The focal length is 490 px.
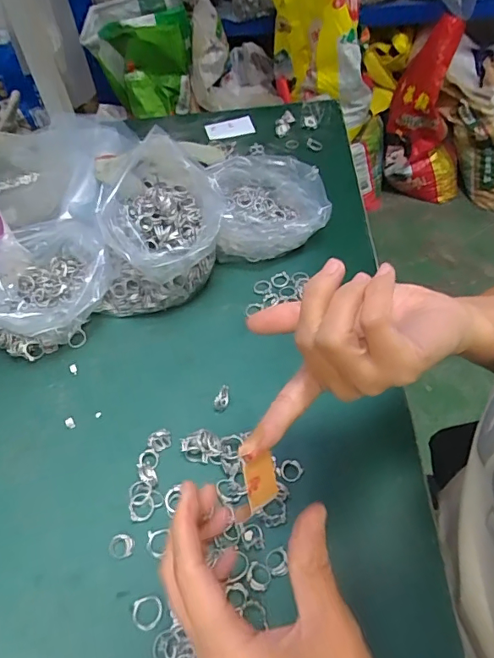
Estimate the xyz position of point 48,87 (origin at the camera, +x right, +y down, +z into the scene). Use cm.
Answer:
(-30.3, -36.9, 74.2)

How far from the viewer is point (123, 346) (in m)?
0.530

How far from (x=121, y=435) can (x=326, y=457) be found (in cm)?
19.4

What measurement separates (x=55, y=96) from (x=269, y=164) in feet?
1.327

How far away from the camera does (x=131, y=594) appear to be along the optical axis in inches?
14.51

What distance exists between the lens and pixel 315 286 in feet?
0.786

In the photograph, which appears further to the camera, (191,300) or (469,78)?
(469,78)

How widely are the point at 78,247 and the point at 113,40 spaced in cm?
133.4

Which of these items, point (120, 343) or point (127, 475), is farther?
point (120, 343)

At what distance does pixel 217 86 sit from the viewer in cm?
159.5

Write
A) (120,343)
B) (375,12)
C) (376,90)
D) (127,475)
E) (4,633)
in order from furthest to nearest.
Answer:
(376,90) > (375,12) > (120,343) > (127,475) > (4,633)

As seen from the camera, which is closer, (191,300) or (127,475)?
(127,475)

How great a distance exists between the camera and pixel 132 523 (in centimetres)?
40.1

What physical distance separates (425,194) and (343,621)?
71.93 inches

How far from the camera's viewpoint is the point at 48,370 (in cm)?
51.5

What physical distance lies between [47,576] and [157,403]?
168mm

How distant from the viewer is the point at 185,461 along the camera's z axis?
434 mm

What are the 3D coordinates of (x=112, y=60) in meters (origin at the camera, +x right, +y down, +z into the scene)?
(-0.441, -0.884, 1.598)

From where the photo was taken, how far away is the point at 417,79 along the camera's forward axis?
153.7 centimetres

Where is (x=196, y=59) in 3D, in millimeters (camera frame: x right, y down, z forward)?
(-155, -831, 1497)

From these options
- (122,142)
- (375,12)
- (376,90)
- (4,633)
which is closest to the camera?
(4,633)

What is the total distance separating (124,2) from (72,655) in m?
1.829

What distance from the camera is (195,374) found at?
19.42 inches
